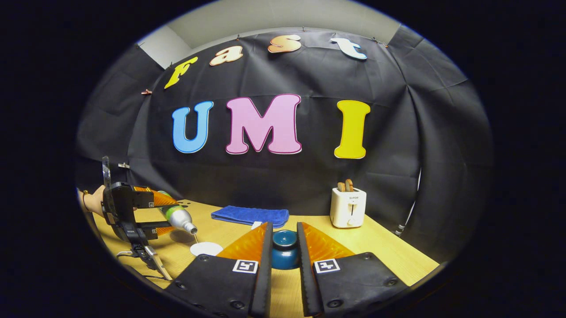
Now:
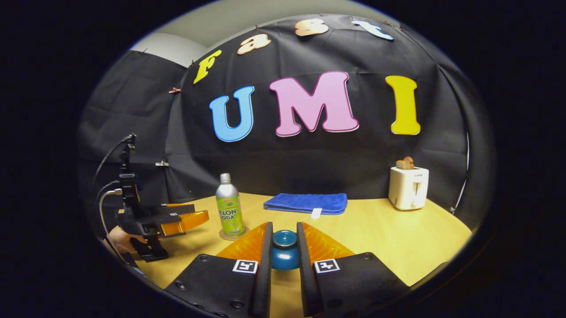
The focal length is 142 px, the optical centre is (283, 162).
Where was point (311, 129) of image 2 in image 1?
[257, 149]
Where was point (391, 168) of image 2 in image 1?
[332, 189]
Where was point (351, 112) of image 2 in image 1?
[296, 136]
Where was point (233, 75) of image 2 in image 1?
[199, 87]
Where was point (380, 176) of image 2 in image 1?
[320, 196]
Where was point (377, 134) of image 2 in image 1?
[320, 157]
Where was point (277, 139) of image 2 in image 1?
[227, 155]
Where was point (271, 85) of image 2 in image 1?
[228, 103]
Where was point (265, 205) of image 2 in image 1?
[213, 215]
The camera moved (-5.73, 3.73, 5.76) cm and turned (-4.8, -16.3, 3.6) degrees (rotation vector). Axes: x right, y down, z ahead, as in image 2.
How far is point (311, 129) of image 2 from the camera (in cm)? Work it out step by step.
Match in image 1: (257, 149)
Lens distortion: too large to triangulate
Depth by eye ≈ 55.8 cm
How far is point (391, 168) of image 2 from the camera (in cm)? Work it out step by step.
Match in image 1: (332, 189)
Lens distortion: too large to triangulate
Depth by eye ≈ 44.1 cm
